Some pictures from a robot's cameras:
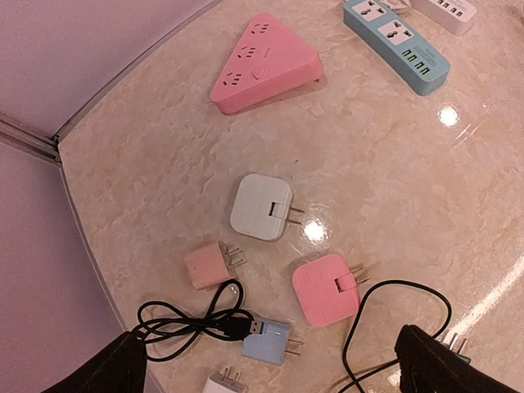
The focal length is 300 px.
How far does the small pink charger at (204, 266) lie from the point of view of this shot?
About 30.4 cm
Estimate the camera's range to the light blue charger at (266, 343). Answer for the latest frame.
About 27.0 cm
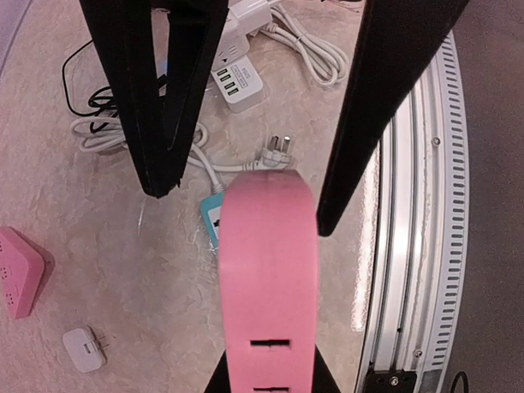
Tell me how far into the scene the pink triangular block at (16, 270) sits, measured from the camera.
About 33.2 cm
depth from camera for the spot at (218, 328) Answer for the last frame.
About 34.5 cm
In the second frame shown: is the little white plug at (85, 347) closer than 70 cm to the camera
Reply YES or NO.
YES
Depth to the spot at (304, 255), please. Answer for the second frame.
About 4.8 cm
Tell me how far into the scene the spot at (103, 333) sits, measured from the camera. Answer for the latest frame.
About 35.6 cm
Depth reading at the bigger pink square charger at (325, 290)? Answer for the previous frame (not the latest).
About 27.9 cm
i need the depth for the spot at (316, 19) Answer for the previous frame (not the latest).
About 37.1 cm
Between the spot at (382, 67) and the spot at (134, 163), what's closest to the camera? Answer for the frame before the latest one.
The spot at (382, 67)
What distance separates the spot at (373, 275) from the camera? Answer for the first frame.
About 28.5 cm
